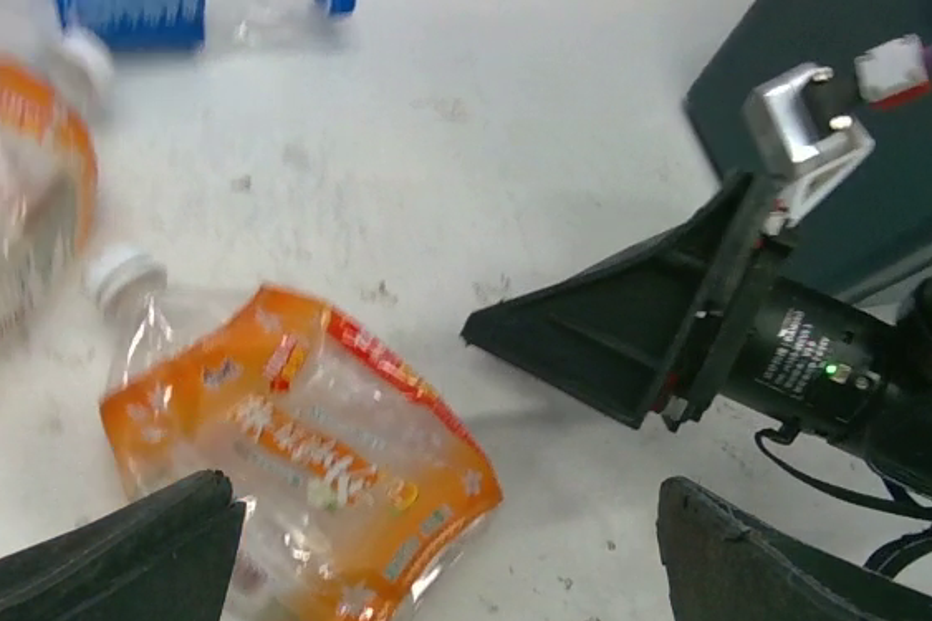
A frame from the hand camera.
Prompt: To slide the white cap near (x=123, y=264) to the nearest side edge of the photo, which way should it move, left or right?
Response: Left

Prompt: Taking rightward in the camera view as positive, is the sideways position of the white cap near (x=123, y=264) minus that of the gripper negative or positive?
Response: Negative

